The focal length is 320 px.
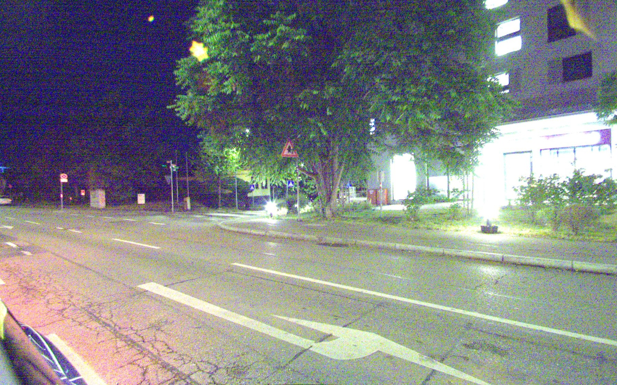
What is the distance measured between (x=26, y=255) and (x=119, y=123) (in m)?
25.5

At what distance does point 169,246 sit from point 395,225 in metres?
7.06

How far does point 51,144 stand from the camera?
122 feet

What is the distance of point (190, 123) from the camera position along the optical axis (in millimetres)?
11246

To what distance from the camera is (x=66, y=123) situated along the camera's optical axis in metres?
37.8

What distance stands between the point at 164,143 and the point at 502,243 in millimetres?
31295

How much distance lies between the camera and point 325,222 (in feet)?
39.0

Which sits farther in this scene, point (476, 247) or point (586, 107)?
point (586, 107)

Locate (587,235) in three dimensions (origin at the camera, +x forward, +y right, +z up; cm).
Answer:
(761, 673, -101)

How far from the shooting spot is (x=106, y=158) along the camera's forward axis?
91.3ft

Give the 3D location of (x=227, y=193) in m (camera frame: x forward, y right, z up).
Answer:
(38.85, -9.23, -0.30)

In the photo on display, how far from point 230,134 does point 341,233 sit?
5.87 metres

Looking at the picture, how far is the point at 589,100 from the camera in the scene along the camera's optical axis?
15.9m

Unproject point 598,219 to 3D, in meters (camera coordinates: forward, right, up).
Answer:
(7.57, 6.96, -0.64)

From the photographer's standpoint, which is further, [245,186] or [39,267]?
[245,186]

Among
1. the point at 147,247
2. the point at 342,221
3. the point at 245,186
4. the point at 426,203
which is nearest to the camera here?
the point at 147,247

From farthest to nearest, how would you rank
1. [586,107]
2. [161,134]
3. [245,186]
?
[245,186] > [161,134] > [586,107]

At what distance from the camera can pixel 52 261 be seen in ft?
22.9

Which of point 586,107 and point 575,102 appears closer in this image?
point 586,107

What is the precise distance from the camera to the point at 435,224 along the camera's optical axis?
1054 centimetres

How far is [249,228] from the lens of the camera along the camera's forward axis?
37.8 feet

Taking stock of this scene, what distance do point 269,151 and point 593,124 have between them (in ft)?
52.7

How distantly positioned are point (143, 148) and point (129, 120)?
9.26 feet
